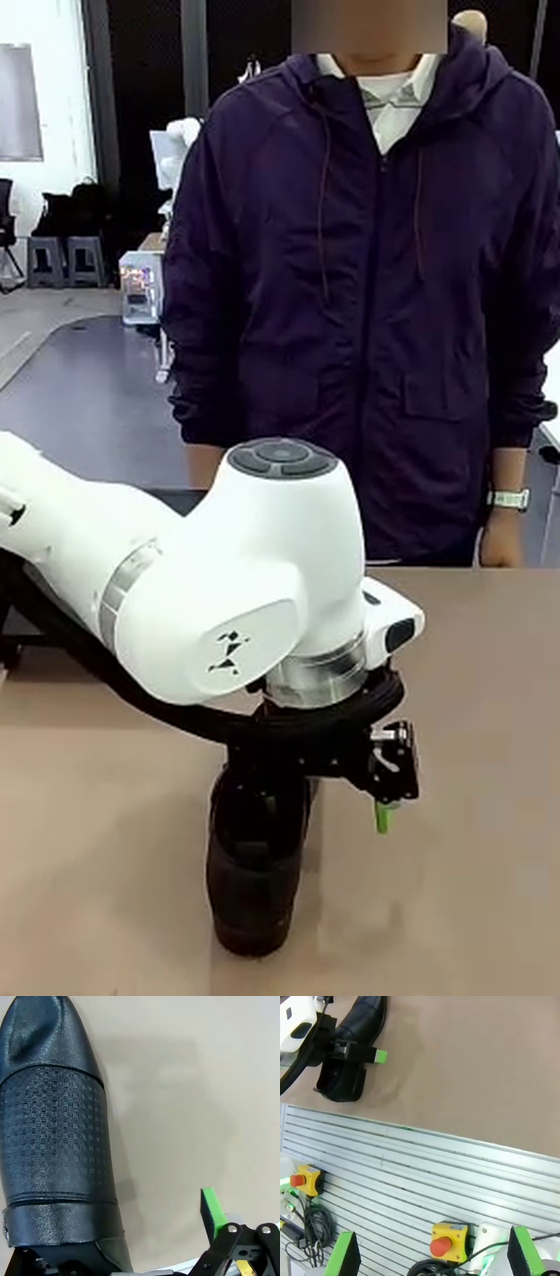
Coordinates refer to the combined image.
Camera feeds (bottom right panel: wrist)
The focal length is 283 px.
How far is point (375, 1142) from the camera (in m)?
0.740
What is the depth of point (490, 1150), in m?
0.595
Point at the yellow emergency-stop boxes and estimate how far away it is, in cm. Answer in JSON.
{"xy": [446, 1240], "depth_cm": 57.4}
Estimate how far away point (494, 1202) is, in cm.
59.9
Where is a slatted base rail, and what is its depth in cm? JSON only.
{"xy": [437, 1164], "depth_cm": 65.9}
